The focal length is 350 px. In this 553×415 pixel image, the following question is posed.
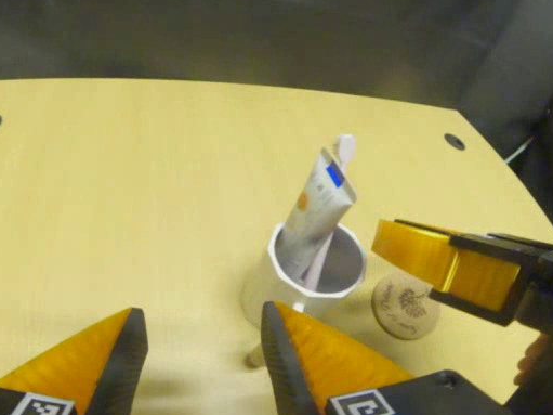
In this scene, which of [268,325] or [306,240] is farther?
[306,240]

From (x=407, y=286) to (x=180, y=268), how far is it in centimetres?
26.7

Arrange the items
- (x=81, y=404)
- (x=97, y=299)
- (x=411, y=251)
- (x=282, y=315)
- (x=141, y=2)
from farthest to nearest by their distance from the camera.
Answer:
(x=141, y=2) → (x=97, y=299) → (x=411, y=251) → (x=282, y=315) → (x=81, y=404)

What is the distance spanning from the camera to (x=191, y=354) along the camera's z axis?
0.28m

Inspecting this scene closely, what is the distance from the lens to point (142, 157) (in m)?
0.44

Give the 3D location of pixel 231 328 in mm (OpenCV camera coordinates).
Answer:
(-38, 132, 308)

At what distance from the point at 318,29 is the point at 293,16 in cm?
6.2

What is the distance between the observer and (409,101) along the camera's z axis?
2.600 feet

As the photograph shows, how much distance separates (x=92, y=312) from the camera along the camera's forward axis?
0.28m

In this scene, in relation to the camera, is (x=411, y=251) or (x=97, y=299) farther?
(x=97, y=299)

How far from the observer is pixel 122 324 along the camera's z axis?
0.13 meters

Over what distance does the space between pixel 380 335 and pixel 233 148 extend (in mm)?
355

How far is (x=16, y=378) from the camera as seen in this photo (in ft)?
0.24

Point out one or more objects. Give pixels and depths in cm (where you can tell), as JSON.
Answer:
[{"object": "white cup", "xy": [304, 281]}, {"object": "bench", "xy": [70, 206], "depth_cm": 35.0}]

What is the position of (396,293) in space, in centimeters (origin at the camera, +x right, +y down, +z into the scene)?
(14.5, 11.6, 38.0)

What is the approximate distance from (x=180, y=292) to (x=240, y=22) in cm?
55.3

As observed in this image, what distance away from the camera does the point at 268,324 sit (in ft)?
0.46

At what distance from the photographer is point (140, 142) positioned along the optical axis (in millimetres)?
460
